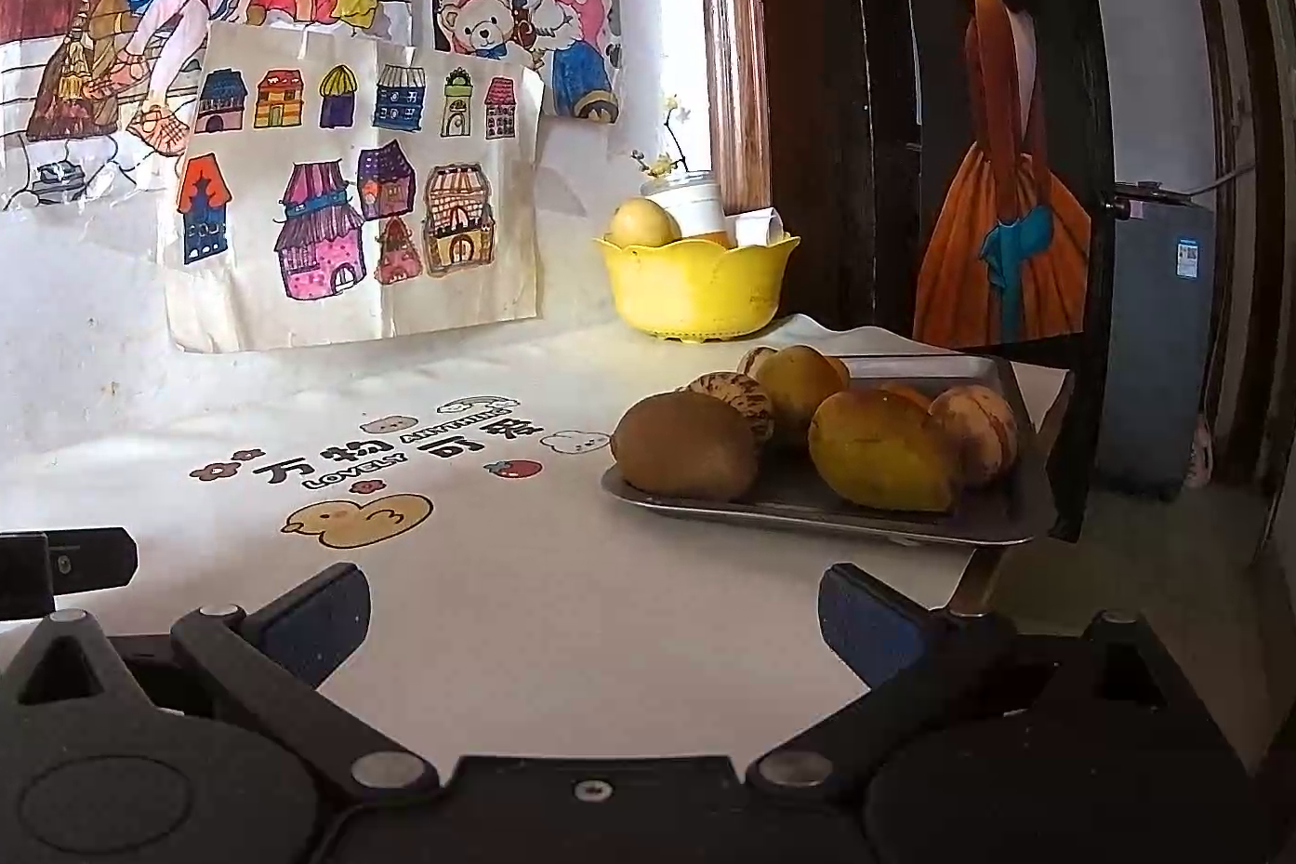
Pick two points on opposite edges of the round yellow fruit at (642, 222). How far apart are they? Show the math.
Physical size ≈ 6.0 cm
Opposite edges: (611, 222), (676, 222)
Size in the image = 676 − 611 = 65 px
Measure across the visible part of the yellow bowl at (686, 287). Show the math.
Physical size ≈ 16.3 cm
Opposite edges: (612, 290), (780, 288)
Size in the image = √((780 − 612)² + (290 − 288)²) = 168 px
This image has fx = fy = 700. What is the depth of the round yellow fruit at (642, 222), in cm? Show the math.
Distance from the camera = focal length × physical size ÷ size in the image = 700 × 6.0 ÷ 65 = 64.6 cm
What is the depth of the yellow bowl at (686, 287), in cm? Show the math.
Distance from the camera = focal length × physical size ÷ size in the image = 700 × 16.3 ÷ 168 = 67.9 cm
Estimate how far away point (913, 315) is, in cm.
96.1
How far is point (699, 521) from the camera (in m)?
0.293
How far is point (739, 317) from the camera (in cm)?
65.1
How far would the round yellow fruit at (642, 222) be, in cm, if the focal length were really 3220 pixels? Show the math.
Distance from the camera = focal length × physical size ÷ size in the image = 3220 × 6.0 ÷ 65 = 297.2 cm
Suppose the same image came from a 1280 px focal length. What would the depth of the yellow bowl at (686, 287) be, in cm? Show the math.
Distance from the camera = focal length × physical size ÷ size in the image = 1280 × 16.3 ÷ 168 = 124.2 cm
